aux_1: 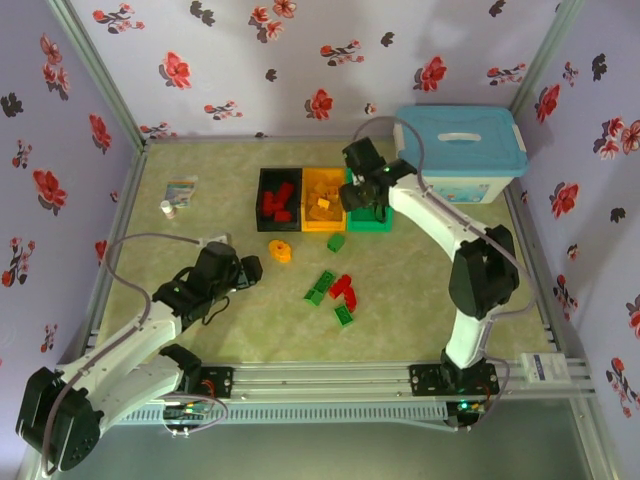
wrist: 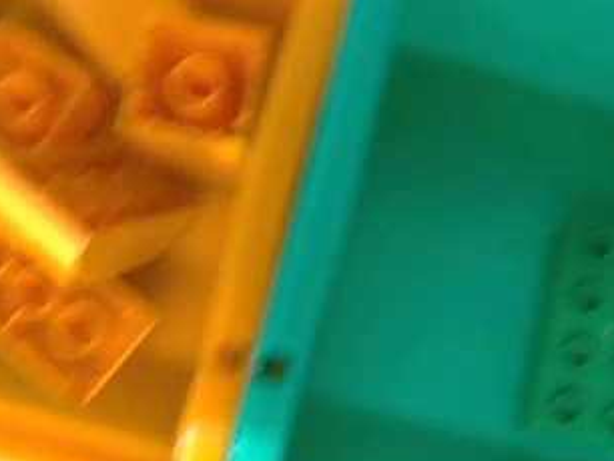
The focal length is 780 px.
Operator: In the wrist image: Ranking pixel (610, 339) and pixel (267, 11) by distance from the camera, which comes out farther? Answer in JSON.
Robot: {"estimate": "pixel (267, 11)"}
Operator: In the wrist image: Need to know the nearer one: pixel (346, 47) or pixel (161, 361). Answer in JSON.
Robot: {"estimate": "pixel (346, 47)"}
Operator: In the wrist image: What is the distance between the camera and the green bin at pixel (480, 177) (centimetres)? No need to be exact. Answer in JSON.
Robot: {"estimate_cm": 25}
